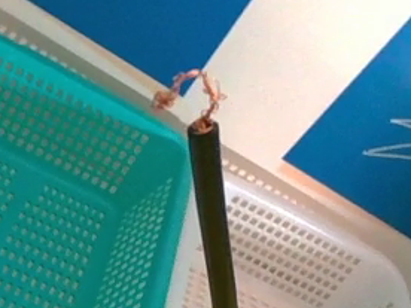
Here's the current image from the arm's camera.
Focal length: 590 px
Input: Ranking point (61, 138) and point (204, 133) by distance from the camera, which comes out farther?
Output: point (61, 138)
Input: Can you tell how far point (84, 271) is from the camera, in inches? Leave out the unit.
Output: 21.8
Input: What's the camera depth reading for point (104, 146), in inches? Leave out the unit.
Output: 23.4
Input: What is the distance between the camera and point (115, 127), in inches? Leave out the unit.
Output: 23.0
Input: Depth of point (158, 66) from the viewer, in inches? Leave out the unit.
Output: 23.2
